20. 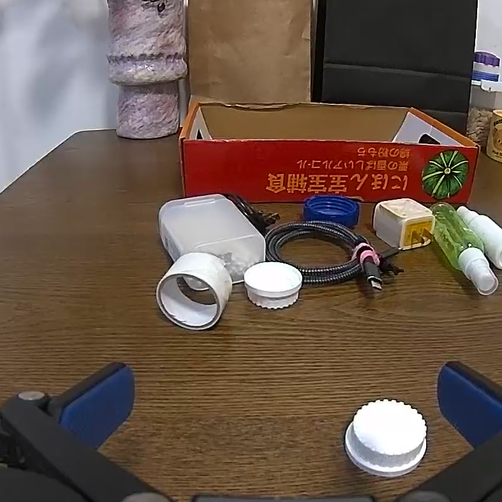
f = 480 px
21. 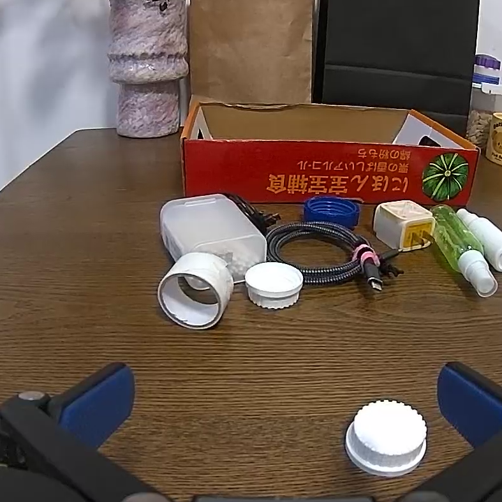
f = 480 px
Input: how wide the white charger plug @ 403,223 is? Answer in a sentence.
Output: The true width of the white charger plug @ 403,223 is 57 mm.
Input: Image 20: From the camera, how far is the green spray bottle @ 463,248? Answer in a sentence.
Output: The green spray bottle @ 463,248 has a depth from the camera of 380 mm.
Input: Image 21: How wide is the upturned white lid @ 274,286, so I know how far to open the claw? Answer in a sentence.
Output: The true width of the upturned white lid @ 274,286 is 40 mm.
